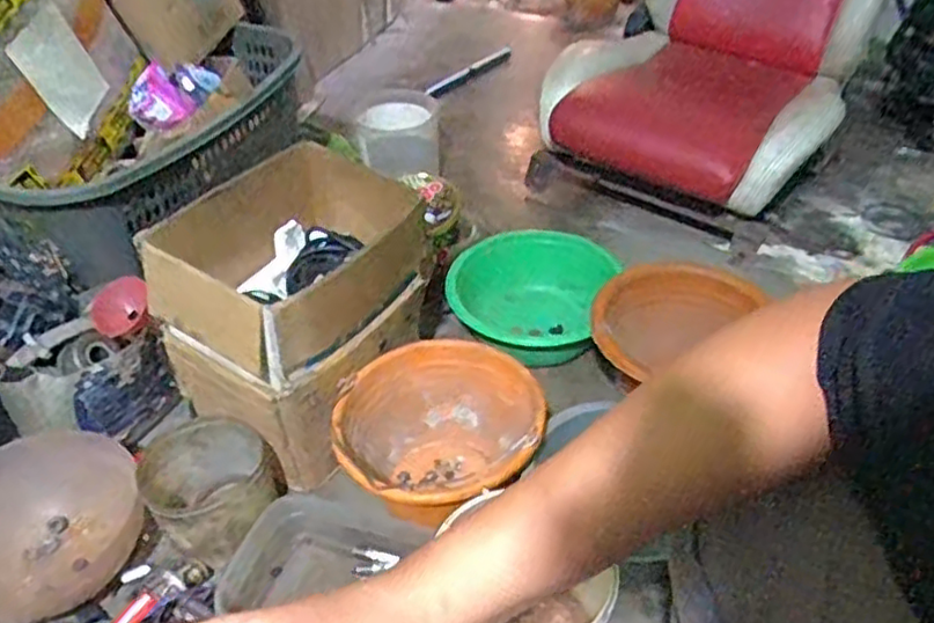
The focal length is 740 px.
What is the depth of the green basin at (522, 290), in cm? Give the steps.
Edge pixels: (447, 270), (622, 269)
Real size ≈ 28.7 cm
Apparent size = sqrt((622 - 447)^2 + (270 - 269)^2) = 175 px
Distance from the camera = focal length * real size / apparent size = 740 * 28.7 / 175 = 121.4 cm
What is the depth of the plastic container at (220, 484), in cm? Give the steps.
Edge pixels: (160, 529), (257, 432)
Real size ≈ 17.5 cm
Apparent size = sqrt((257 - 160)^2 + (529 - 432)^2) = 137 px
Distance from the camera = focal length * real size / apparent size = 740 * 17.5 / 137 = 94.5 cm
